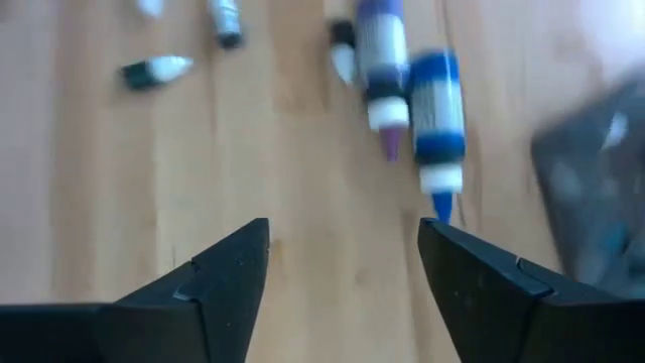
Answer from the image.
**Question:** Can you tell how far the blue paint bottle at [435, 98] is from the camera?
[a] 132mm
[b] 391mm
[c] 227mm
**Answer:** [c] 227mm

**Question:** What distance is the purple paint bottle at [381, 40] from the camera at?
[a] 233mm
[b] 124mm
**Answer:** [a] 233mm

